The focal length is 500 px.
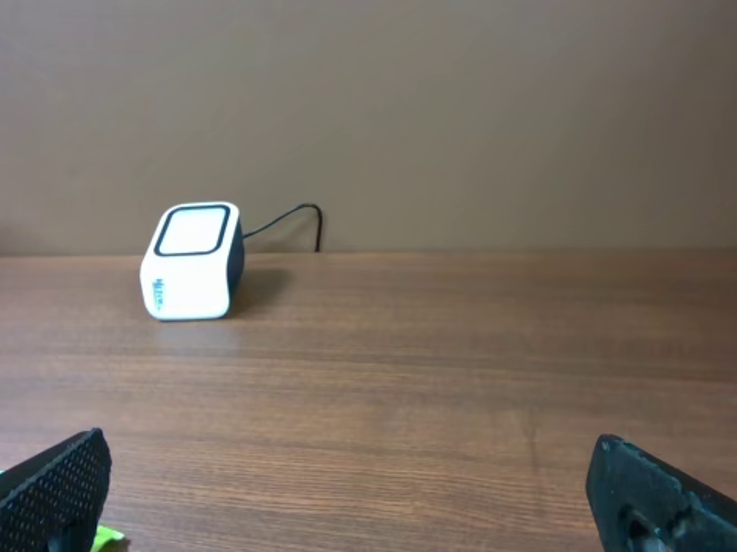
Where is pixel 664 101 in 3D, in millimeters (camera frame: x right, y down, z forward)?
(306, -181, 525)

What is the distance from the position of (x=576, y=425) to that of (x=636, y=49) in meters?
0.39

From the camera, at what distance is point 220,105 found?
56.9cm

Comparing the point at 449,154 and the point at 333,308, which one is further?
the point at 449,154

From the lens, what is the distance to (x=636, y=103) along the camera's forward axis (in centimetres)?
52.8

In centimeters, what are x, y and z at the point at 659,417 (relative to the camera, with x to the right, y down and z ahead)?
(20.0, 9.8, 35.0)

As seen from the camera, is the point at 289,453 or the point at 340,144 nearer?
the point at 289,453

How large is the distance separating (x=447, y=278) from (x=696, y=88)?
317 millimetres

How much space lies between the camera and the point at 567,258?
1.896 feet

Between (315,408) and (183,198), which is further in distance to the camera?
(183,198)

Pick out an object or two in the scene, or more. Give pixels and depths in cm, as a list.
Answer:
- white barcode scanner [191, 262]: 48.2 cm

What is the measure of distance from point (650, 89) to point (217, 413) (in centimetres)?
52.4

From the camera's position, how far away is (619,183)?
1.859 feet

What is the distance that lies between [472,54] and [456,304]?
261mm

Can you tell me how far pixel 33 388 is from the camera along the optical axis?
1.350 ft

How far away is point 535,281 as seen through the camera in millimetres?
537

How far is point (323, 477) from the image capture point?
31.6cm

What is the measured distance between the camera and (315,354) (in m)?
0.43
